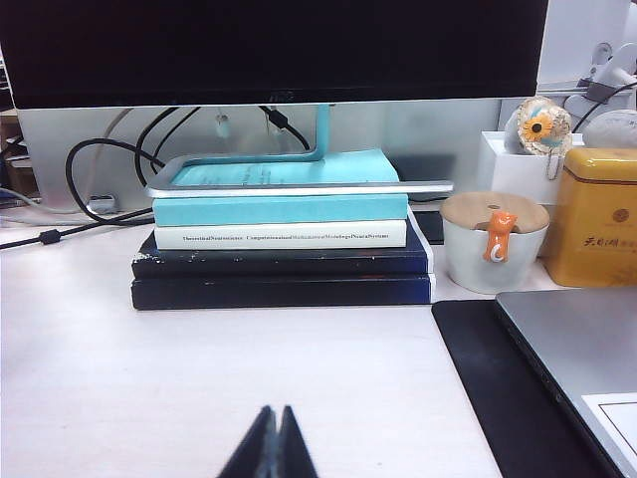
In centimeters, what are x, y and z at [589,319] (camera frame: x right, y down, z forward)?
(22.2, 6.8, 38.0)

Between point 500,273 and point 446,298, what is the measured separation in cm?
5.7

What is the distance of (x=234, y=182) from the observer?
0.487 m

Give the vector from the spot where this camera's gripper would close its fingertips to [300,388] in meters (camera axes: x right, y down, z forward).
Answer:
(-0.009, 0.077, 0.248)

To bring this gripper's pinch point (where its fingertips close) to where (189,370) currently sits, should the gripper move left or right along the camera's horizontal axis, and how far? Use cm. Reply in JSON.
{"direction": "left", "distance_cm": 9.8}

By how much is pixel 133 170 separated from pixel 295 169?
26.4cm

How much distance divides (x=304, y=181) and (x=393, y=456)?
0.288 meters

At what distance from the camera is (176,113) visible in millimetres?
593

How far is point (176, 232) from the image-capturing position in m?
0.445

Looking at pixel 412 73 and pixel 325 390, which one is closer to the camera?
pixel 325 390

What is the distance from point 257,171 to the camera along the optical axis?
0.524m

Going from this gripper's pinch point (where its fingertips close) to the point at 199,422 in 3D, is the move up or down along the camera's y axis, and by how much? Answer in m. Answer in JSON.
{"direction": "down", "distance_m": 0.091}

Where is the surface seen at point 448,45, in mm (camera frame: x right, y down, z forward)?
(125, -193, 458)

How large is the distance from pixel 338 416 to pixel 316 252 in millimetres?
168

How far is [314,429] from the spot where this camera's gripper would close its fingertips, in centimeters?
23.1

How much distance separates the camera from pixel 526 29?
1.499 feet

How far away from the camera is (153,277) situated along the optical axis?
0.436 meters

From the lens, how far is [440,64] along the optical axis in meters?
0.464

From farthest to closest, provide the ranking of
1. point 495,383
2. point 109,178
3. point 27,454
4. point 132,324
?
1. point 109,178
2. point 132,324
3. point 495,383
4. point 27,454

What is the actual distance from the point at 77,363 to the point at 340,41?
14.74 inches

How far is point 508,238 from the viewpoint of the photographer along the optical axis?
1.354ft

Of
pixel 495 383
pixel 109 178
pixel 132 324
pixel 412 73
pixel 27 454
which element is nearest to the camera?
pixel 27 454

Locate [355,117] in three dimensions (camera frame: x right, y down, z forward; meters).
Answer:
(0.044, -0.169, 0.635)

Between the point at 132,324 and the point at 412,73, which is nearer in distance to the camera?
the point at 132,324

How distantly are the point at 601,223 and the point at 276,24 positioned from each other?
1.203 ft

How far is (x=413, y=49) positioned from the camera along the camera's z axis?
45.5 centimetres
